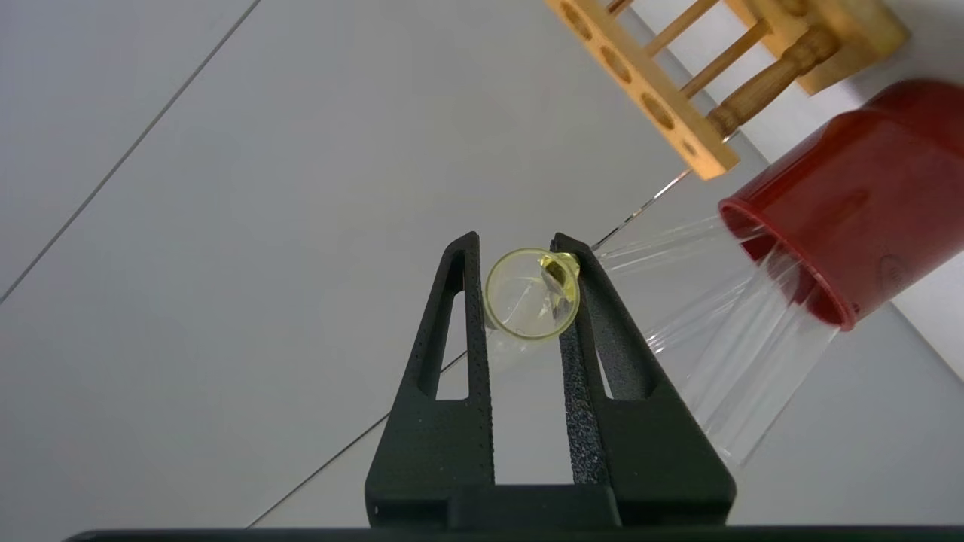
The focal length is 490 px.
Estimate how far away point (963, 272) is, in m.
0.29
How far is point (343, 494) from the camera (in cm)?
51.9
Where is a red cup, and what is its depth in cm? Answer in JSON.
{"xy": [852, 196], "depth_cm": 19.9}
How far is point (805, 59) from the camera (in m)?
0.22
